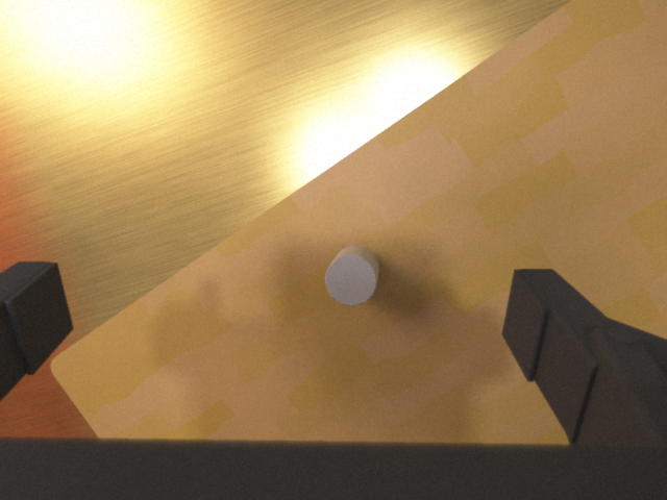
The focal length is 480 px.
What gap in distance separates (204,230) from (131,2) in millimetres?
134

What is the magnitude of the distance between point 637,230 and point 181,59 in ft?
0.873

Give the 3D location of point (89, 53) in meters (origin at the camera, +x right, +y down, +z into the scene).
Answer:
(-0.141, -0.114, 0.279)

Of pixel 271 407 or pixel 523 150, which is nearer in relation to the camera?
pixel 523 150

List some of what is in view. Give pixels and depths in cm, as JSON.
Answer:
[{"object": "cylinder", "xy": [352, 275], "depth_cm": 24.3}]

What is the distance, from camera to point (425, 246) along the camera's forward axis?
0.891ft

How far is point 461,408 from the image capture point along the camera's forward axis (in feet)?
0.930

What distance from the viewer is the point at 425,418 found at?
0.942 ft

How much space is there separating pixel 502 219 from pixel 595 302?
6.9cm

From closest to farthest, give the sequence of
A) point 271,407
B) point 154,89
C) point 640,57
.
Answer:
point 640,57 → point 154,89 → point 271,407

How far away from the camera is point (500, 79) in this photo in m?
0.253

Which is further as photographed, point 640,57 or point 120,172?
point 120,172

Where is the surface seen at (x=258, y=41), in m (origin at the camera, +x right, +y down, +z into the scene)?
(-0.041, -0.115, 0.266)

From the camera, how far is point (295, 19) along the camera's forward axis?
0.860 feet

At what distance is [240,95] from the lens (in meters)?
0.272

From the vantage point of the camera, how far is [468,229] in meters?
0.267

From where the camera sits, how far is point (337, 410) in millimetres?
293

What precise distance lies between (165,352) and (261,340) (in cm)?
6.3
